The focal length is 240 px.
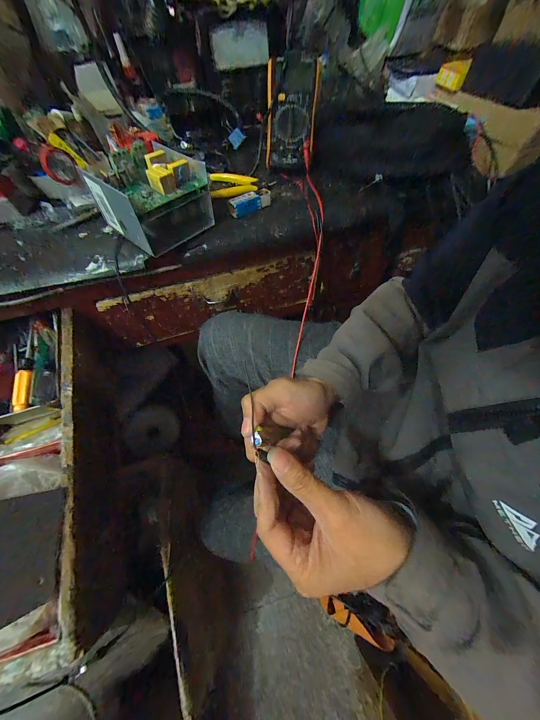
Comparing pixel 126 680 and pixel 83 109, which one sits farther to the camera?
pixel 83 109

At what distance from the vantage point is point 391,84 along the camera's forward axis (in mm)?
443

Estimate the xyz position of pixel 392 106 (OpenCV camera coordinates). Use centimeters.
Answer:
(18.5, -38.4, 36.2)

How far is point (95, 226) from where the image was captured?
373 mm

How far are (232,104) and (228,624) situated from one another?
48.45 inches

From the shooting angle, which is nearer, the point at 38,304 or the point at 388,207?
the point at 38,304

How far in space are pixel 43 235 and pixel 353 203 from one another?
0.51m

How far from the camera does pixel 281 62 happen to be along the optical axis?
39.7 centimetres

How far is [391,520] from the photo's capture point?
16.2 cm

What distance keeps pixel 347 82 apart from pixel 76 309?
2.055ft

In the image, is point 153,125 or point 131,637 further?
point 153,125

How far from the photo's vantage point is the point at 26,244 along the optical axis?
14.11 inches

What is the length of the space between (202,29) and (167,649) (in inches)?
51.72

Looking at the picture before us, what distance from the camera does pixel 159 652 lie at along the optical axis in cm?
45.0

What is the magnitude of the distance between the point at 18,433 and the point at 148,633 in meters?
0.46

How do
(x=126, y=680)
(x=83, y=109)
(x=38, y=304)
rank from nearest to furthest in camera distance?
(x=38, y=304) < (x=126, y=680) < (x=83, y=109)

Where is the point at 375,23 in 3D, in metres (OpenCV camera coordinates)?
(0.200, -0.639, 0.454)

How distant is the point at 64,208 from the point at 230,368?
1.221 feet

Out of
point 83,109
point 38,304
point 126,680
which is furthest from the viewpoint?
point 83,109

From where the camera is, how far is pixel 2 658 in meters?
0.24

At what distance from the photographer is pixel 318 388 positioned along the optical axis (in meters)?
0.23

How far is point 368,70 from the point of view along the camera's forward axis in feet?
1.48

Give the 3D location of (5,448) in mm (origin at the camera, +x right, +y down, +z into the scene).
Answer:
(-366, 122, 331)
